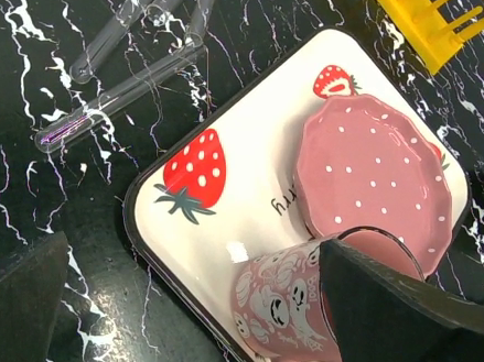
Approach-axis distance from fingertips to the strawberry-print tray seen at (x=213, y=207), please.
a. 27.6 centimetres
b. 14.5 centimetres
b. 14.5 centimetres
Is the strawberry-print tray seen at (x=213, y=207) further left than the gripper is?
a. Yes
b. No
b. No
